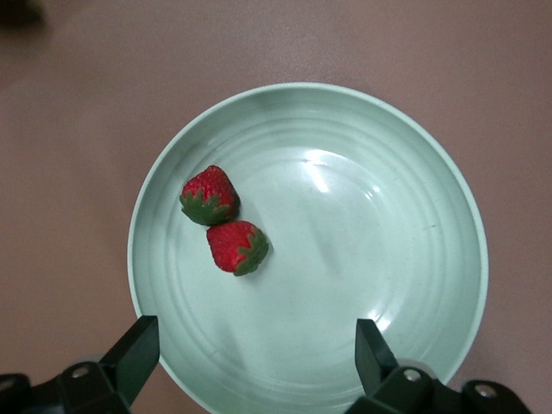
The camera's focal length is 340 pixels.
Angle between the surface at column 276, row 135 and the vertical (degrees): 69°
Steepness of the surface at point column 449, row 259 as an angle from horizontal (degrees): 37°
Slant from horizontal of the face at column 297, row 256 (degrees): 1°
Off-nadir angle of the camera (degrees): 12°
